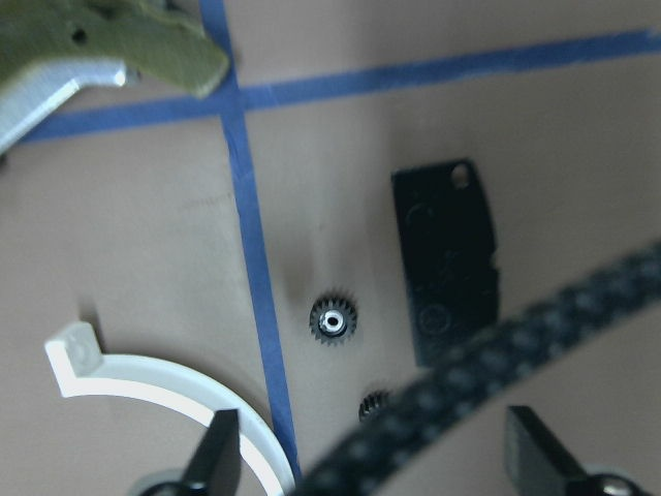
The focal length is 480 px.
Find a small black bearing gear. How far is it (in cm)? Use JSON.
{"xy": [334, 315], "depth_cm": 21.7}
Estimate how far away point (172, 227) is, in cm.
21.7
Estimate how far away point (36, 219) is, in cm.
21.6
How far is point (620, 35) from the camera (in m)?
0.199
